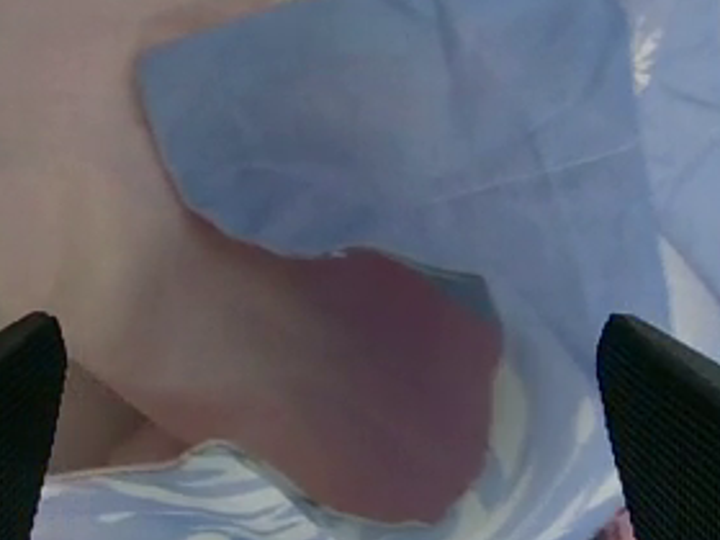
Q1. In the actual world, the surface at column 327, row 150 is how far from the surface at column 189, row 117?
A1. 0.029 meters.

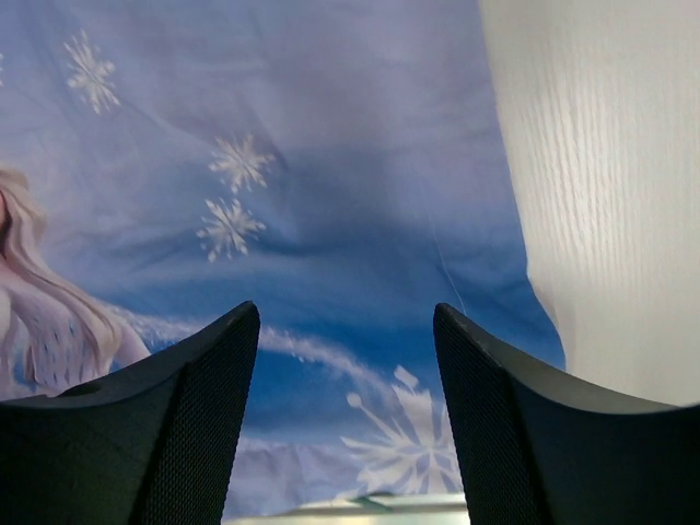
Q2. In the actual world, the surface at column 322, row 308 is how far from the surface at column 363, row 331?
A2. 0.030 meters.

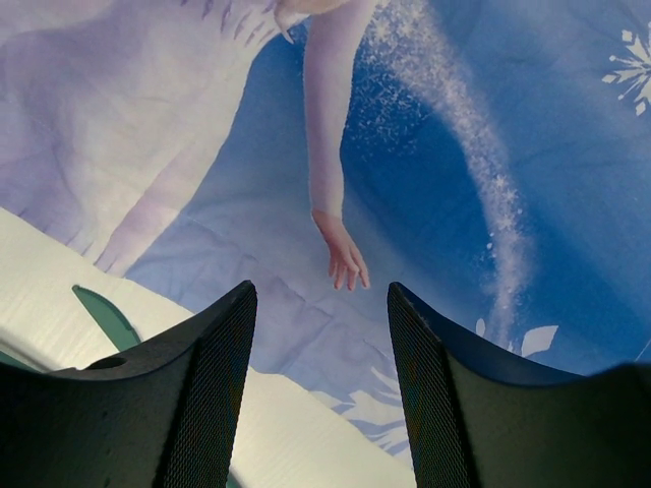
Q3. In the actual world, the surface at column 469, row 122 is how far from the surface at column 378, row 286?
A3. 0.091 meters.

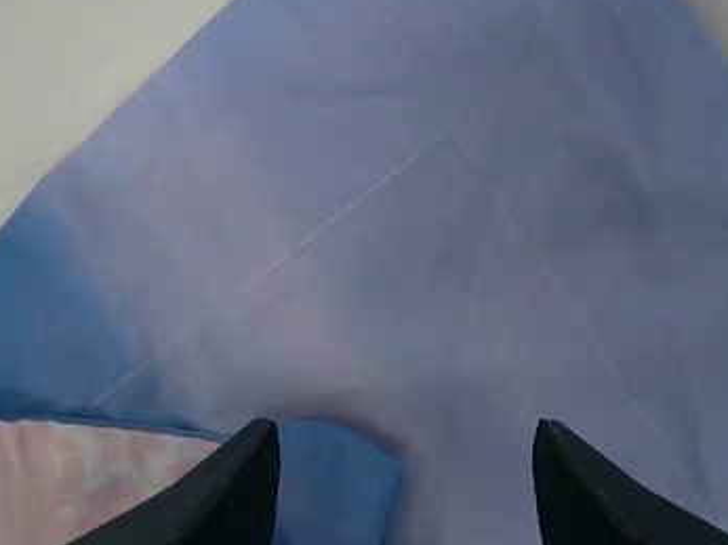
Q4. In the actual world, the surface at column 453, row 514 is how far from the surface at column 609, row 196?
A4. 0.078 meters.

